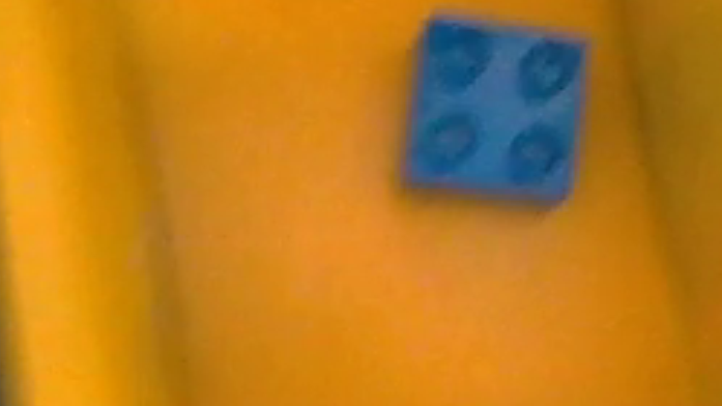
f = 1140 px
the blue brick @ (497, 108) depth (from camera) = 21.2cm
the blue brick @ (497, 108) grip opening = 3.1cm
